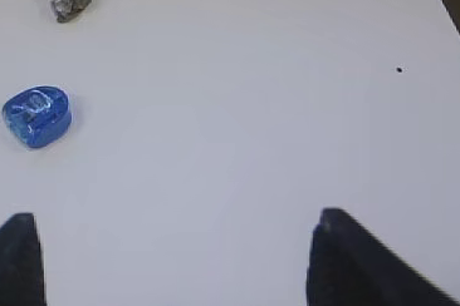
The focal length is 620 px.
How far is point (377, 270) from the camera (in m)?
0.092
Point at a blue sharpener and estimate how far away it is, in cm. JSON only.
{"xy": [35, 116], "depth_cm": 38.7}
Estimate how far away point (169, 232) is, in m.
0.359
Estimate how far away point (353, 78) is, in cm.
43.8
